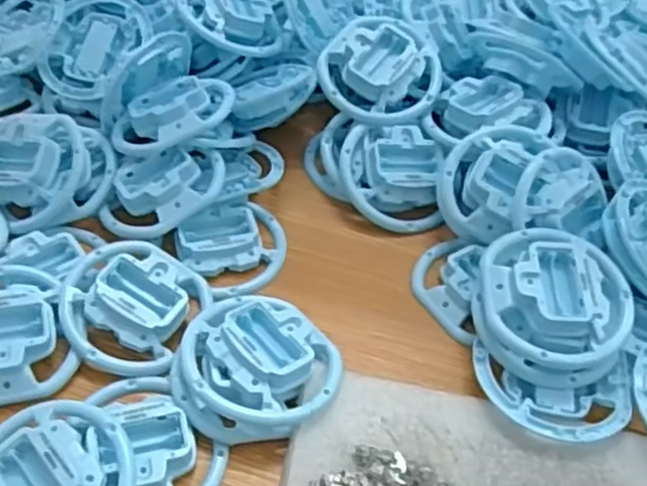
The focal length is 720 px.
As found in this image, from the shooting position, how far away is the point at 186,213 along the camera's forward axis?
0.543m

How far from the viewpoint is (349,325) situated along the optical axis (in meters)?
0.519

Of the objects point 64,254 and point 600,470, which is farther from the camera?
point 64,254

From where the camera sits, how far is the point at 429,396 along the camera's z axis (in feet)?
1.575

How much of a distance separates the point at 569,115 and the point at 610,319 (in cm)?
23.2

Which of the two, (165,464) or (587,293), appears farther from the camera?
(587,293)

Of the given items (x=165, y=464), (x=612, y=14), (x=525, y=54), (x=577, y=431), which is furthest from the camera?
(x=612, y=14)

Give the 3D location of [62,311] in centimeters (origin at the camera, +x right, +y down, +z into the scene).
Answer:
(-17.5, 4.6, 47.6)

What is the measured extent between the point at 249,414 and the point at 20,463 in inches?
5.29

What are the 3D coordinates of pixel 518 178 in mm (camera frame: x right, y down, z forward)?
(144, -48, 548)

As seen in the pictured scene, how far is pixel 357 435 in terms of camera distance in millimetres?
451

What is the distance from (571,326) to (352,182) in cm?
20.2

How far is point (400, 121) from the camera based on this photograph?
60.3cm

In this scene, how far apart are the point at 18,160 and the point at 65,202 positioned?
0.053 m

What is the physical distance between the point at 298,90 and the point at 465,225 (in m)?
0.185

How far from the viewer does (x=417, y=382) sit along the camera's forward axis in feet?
1.598

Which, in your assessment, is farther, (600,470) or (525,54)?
(525,54)

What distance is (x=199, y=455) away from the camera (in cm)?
44.0

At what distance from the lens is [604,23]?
73.4cm

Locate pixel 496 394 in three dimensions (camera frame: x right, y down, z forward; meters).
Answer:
(0.112, 0.099, 0.473)

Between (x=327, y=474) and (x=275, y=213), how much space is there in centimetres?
23.5

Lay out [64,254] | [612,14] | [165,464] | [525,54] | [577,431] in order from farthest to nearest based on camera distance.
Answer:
[612,14]
[525,54]
[64,254]
[577,431]
[165,464]

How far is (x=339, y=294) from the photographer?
1.768ft
